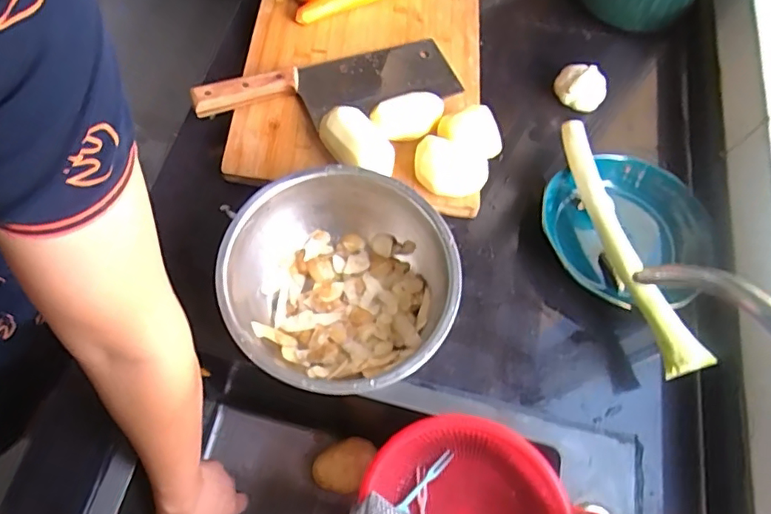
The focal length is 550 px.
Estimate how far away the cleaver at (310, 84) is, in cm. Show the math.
Endpoints: (197, 117), (449, 66)
Physical size ≈ 27.7 cm
Size in the image = √((449 - 197)² + (117 - 66)²) = 257 px
Distance = focal length · physical size / size in the image = 550 · 27.7 / 257 = 59.3 cm
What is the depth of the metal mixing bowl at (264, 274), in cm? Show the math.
Endpoints: (214, 279), (462, 279)
Physical size ≈ 22.4 cm
Size in the image = 462 - 214 = 248 px
Distance = focal length · physical size / size in the image = 550 · 22.4 / 248 = 49.7 cm
